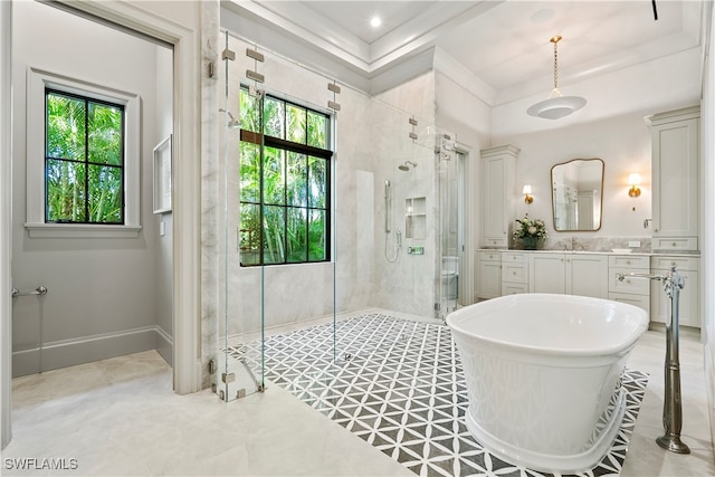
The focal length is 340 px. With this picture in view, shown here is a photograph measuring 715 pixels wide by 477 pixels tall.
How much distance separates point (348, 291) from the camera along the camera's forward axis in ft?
14.1

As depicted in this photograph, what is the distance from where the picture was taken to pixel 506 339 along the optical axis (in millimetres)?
2492

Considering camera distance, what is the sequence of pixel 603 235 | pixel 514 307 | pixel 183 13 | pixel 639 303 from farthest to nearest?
pixel 603 235
pixel 639 303
pixel 514 307
pixel 183 13

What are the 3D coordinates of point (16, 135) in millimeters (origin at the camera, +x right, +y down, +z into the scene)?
(-2506, -755, 2473)

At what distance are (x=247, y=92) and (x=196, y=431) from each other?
7.25ft

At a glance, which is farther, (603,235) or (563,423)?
(603,235)

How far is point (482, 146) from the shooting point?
5488 millimetres

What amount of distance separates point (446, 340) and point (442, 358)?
1.73 ft

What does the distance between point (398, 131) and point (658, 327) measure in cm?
381

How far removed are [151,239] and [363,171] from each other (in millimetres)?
2409

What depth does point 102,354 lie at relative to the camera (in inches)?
110

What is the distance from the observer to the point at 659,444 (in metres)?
1.70

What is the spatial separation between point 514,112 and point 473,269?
2.62 m

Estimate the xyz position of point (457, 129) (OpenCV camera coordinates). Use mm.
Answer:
(1452, -1590, 4891)

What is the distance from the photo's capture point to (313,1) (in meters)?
3.82

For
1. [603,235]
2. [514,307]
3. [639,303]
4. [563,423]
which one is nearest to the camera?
[563,423]

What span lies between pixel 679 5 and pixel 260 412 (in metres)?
5.50

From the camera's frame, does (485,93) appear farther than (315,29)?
Yes

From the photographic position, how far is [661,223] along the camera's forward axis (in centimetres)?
373

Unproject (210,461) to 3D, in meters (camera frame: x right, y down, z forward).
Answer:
(-0.68, 1.03, 1.55)

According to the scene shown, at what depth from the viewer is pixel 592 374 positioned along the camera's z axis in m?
1.49

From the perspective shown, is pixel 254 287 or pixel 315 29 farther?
pixel 315 29

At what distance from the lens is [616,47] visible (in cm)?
427
